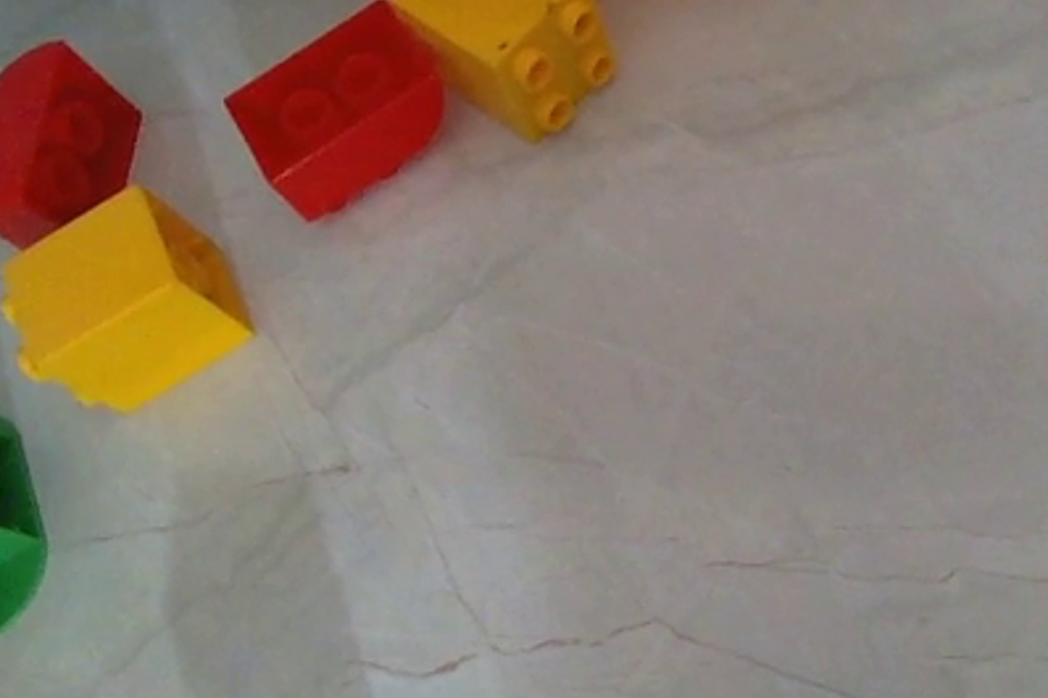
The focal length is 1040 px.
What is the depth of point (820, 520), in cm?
21.6
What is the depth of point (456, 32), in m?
0.237
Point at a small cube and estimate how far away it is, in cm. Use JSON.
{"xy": [509, 17], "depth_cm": 23.6}
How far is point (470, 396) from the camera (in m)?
0.240
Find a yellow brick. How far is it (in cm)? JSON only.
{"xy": [122, 306], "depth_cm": 22.8}
